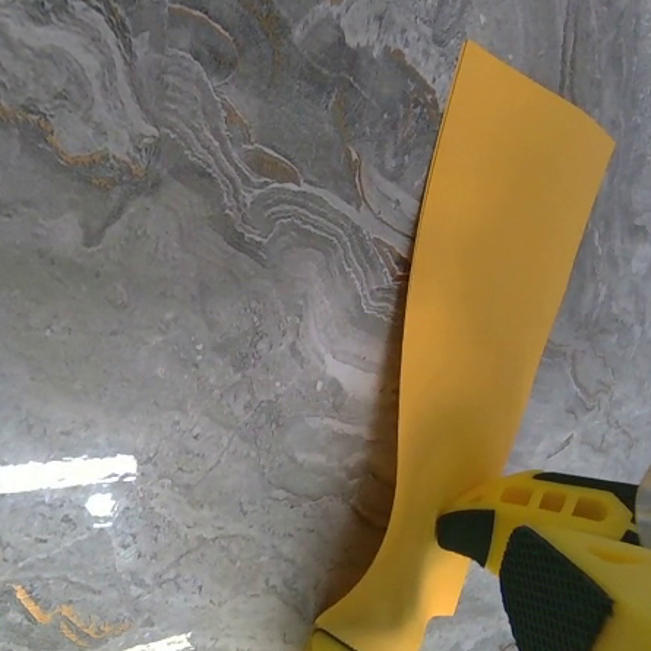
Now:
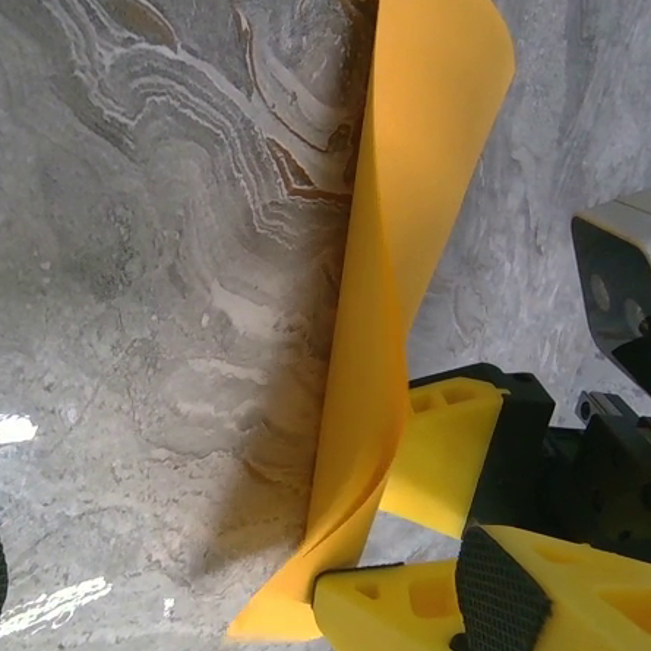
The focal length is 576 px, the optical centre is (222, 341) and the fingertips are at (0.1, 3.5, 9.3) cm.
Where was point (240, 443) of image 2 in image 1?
[349, 490]
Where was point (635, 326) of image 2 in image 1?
out of view
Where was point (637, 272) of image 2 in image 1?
out of view
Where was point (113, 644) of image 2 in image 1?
out of view
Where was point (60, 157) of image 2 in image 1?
[213, 270]
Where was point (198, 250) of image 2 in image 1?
[314, 330]
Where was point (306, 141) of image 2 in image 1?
[408, 235]
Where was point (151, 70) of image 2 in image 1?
[280, 201]
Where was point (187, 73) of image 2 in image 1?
[308, 199]
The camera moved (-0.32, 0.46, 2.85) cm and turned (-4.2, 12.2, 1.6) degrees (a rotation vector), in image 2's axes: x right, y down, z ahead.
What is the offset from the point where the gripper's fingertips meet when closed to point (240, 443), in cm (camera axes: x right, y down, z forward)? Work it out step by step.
In image 1: (349, 490)
Lens distortion: small
Corrected for the turn = (349, 490) rotated by (4.2, -12.2, -1.6) degrees = (227, 441)
Disparity in x = 227 − 240 = -13 px
Pixels from centre = 227 − 222 = 5 px
Depth = (focal length × move right − pixels from centre × move ahead) / disparity = (576 × (-0.32) − 5 × 2.85) / (-13) = (-184.32 − 14.25) / (-13) = -198.57 / (-13) = 15.3 cm
Right of the camera = (x − centre x) × depth / focal length = (240 − 222) × 15.3 / 576 = 0.5 cm
Down from the camera = (y − centre y) × depth / focal length = (443 − 341) × 15.3 / 576 = 2.7 cm
From the fingertips = (right, down, depth) − fingertips = (0.5, 2.7, 15.3) − (0.1, 3.5, 9.3) = (0.4, -0.8, 6.0) cm
Would closing now pinch that exact spot? no
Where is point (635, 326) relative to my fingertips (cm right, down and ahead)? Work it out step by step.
In image 1: out of view, so can't triangulate
Depth ≈ 13.3 cm
Right of the camera ≈ 9.7 cm
Down from the camera ≈ -0.3 cm
From the fingertips = (right, down, depth) − fingertips = (9.7, -0.3, 13.3) − (0.1, 3.5, 9.3) = (9.6, -3.8, 4.0) cm
Would closing now pinch that exact spot? no
